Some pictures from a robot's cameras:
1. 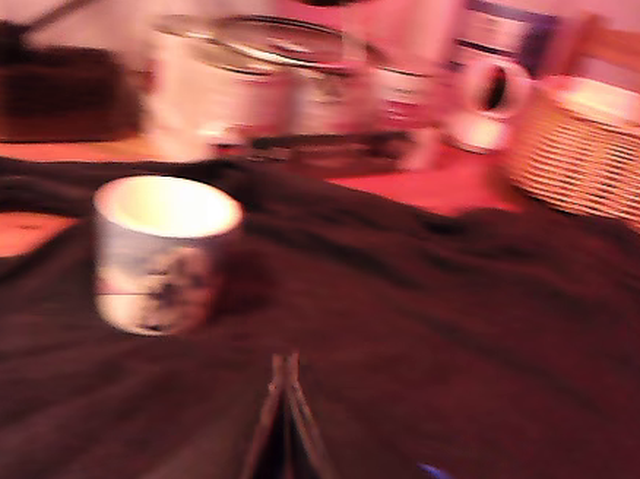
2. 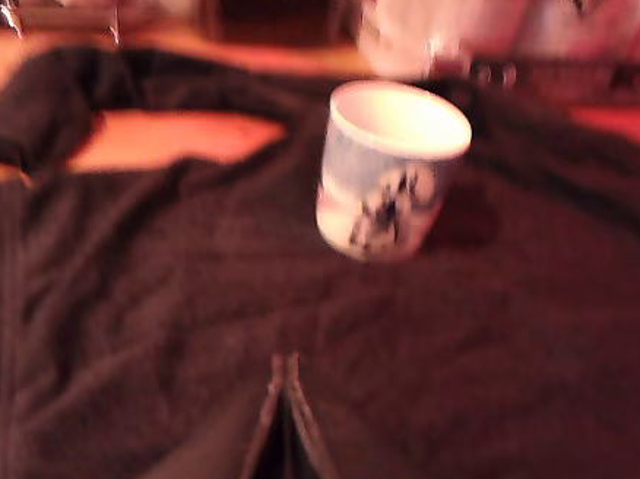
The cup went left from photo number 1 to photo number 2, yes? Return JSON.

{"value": "no"}

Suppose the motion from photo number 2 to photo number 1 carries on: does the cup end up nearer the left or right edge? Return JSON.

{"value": "left"}

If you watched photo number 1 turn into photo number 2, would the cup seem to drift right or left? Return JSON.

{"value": "right"}

